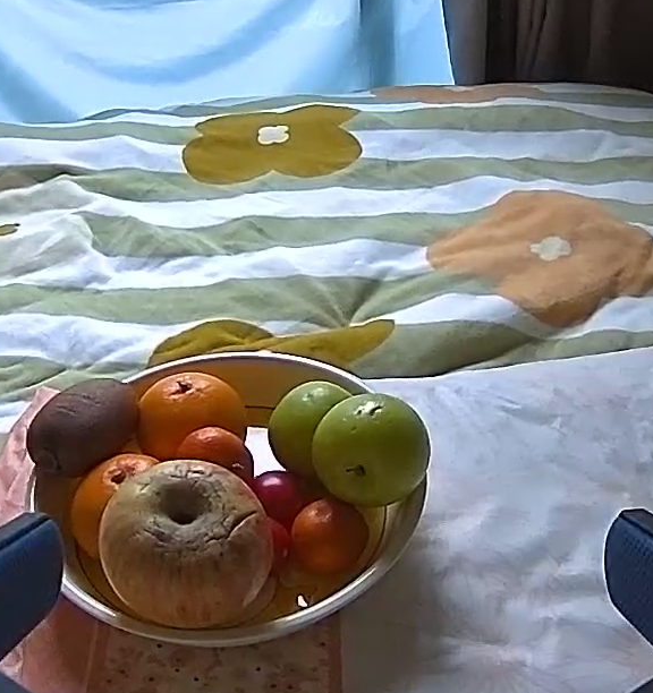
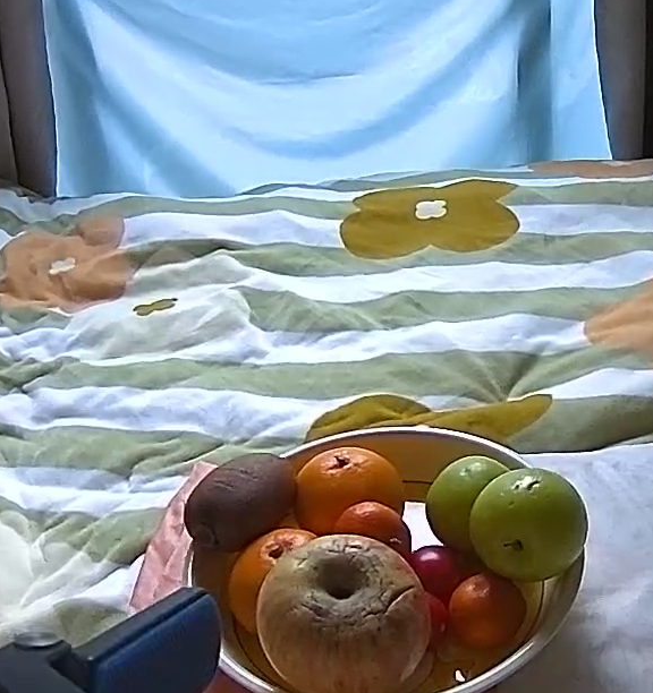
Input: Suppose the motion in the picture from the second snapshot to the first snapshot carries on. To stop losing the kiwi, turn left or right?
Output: Left.
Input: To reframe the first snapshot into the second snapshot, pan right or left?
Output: Left.
